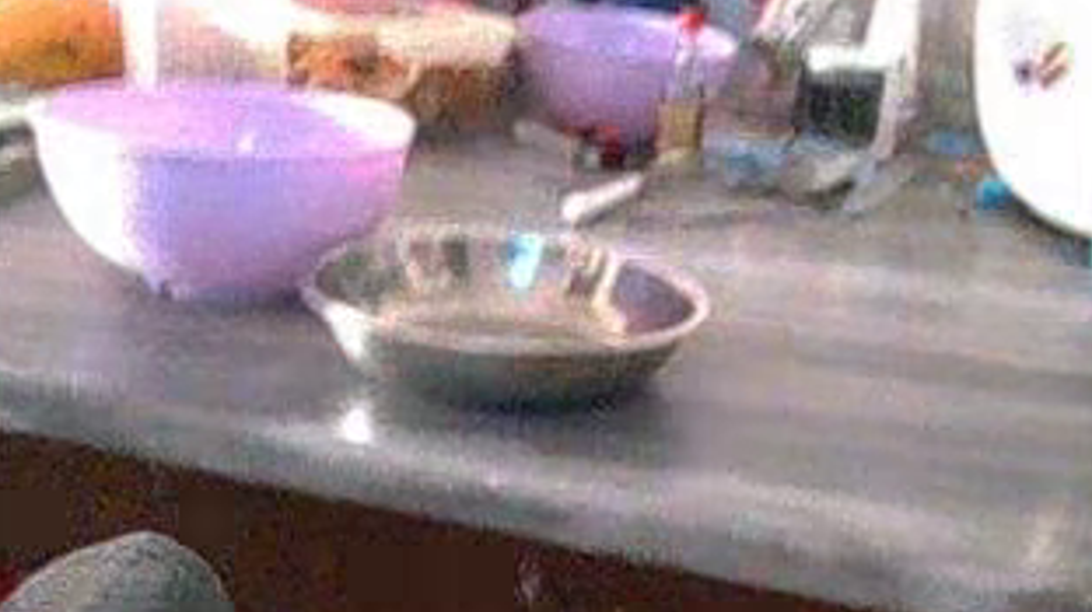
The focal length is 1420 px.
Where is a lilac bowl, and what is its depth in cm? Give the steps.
Location: (225, 183)
Endpoints: (47, 190), (400, 190)
Apparent span = 400 - 47 = 353 px
Real span ≈ 12.7 cm
Depth = focal length × real span / apparent span = 1420 × 12.7 / 353 = 51.1 cm
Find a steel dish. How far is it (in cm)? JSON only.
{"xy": [509, 312], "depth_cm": 51.5}
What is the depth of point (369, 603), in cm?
46.3
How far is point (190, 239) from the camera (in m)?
0.499
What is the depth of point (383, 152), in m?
0.510
